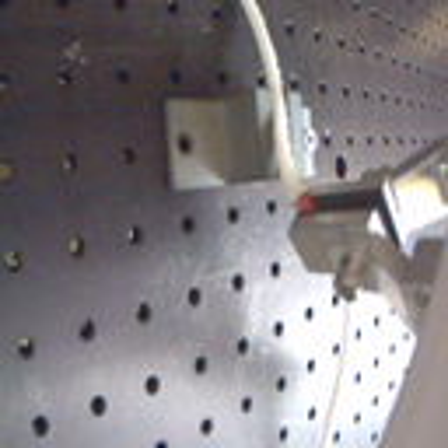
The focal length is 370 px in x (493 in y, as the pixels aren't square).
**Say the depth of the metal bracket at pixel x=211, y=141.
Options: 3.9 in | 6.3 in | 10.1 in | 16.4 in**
6.3 in

